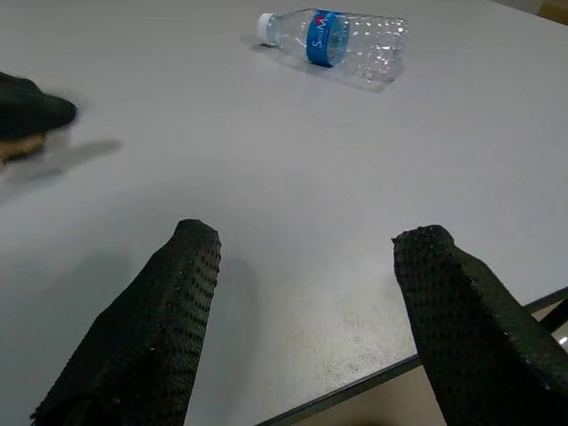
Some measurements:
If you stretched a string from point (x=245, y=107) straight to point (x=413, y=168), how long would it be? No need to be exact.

5 inches

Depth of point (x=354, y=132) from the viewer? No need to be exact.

11 inches

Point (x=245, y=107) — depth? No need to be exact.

11 inches

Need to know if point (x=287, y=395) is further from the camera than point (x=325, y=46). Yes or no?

no

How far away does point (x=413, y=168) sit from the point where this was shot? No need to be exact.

9 inches

